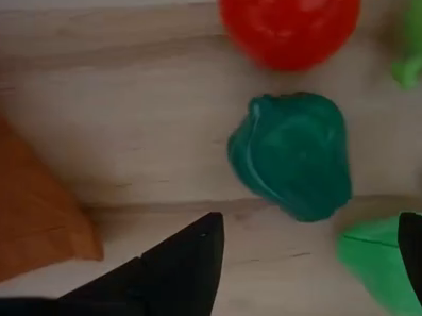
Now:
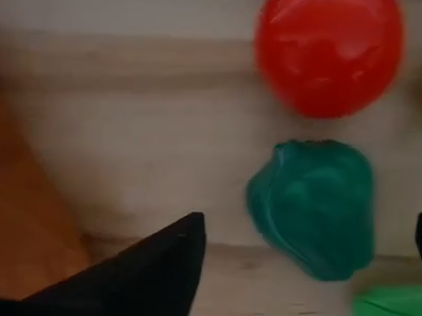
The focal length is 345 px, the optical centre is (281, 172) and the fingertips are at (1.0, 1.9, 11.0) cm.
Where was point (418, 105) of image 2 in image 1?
[384, 50]
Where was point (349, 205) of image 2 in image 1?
[325, 151]
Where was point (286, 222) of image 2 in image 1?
[269, 173]
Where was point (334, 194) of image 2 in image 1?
[308, 141]
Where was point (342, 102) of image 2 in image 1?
[308, 54]
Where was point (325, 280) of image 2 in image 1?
[310, 221]
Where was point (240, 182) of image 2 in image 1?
[221, 140]
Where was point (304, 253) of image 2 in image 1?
[289, 200]
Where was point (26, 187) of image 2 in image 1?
[17, 164]
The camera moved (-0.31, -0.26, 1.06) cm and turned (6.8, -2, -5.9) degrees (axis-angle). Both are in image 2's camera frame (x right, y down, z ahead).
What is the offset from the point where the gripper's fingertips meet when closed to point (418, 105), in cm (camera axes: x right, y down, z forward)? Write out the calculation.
Same point in image 1: (384, 50)
Lens distortion: small
Corrected for the turn = (384, 50) rotated by (-6.8, 2, 5.9) degrees = (403, 105)
Shift in x = 403 − 418 = -15 px
Pixels from centre = 403 − 281 = 122 px
Depth = (focal length × move right − pixels from centre × move ahead) ÷ shift = (345 × (-0.31) − 122 × 1.06) ÷ (-15) = (-106.95 − 129.32) ÷ (-15) = -236.27 ÷ (-15) = 15.8 cm
Right of the camera = (x − centre x) × depth ÷ focal length = (418 − 281) × 15.8 ÷ 345 = 6.3 cm
Down from the camera = (y − centre y) × depth ÷ focal length = (105 − 172) × 15.8 ÷ 345 = -3.1 cm
Offset = (right, down, depth) − fingertips = (6.3, -3.1, 15.8) − (1.0, 1.9, 11.0) = (5.3, -5.0, 4.8) cm
Between the fingers? no
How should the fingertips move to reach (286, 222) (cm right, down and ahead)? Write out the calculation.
Same point in image 1: (269, 173)
Lens distortion: small
Corrected for the turn = (269, 173) rotated by (-6.8, 2, 5.9) degrees = (279, 213)
Shift in y = 213 − 222 = -9 px, too small to triangulate
Estimated depth ≈ 12.0 cm
Right of the camera = (x − centre x) × depth ÷ focal length = (286 − 281) × 12.0 ÷ 345 = 0.2 cm
Down from the camera = (y − centre y) × depth ÷ focal length = (222 − 172) × 12.0 ÷ 345 = 1.7 cm
Offset = (right, down, depth) − fingertips = (0.2, 1.7, 12.0) − (1.0, 1.9, 11.0) = (-0.8, -0.2, 1.0) cm
Between the fingers? maybe
